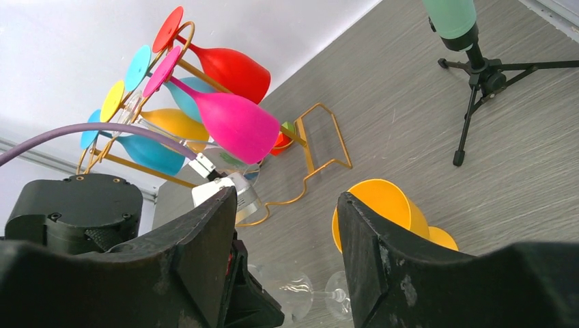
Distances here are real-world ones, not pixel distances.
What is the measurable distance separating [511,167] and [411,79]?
0.230m

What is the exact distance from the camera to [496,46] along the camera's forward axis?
1.448ft

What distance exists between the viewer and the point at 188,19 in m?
0.680

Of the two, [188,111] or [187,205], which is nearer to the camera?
[188,111]

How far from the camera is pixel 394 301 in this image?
2.70 inches

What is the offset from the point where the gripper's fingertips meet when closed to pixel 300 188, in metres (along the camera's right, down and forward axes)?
(0.022, 0.030, 0.449)

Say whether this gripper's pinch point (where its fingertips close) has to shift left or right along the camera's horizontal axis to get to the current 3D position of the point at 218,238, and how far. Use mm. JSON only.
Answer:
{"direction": "left", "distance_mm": 25}

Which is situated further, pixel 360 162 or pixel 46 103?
pixel 46 103

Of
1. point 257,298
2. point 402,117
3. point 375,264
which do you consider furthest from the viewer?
point 402,117

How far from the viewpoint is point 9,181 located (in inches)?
32.77

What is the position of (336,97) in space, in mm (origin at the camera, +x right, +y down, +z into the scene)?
(99, -146, 640)

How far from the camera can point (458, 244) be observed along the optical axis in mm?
369

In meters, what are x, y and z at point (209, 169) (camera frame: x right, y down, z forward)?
(-0.072, 0.004, 0.260)

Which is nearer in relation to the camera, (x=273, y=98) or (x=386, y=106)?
(x=386, y=106)

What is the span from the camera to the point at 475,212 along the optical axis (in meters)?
0.371

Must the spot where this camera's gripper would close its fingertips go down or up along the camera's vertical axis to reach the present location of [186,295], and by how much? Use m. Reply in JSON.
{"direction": "down", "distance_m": 0.019}

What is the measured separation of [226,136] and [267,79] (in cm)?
15.2

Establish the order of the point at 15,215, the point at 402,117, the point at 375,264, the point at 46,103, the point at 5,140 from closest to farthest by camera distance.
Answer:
the point at 375,264 < the point at 15,215 < the point at 402,117 < the point at 46,103 < the point at 5,140

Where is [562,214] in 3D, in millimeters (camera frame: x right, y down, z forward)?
(293, 53, 315)

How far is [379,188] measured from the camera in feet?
0.970

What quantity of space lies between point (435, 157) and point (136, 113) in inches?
16.42

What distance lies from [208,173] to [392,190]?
17.2cm

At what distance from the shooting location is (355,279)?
0.108 metres

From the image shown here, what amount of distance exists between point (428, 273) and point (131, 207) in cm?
19.0

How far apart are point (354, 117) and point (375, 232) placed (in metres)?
0.514

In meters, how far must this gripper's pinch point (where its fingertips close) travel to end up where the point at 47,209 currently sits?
0.141

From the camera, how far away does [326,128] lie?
62.1 centimetres
